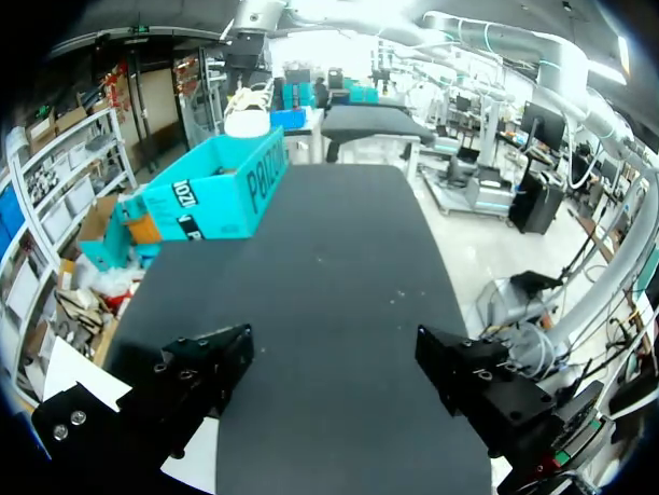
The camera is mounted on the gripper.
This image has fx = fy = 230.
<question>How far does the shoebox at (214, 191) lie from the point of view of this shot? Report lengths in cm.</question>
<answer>~40.4 centimeters</answer>
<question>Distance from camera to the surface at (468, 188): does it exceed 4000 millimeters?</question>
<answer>No</answer>
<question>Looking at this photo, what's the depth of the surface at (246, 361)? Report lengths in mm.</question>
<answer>~92 millimeters</answer>
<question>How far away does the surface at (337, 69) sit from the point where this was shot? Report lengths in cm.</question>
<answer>~331.5 centimeters</answer>
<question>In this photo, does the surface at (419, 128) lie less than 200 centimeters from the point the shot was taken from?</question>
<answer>Yes</answer>
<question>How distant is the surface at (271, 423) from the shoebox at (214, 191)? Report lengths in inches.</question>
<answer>~16.3 inches</answer>
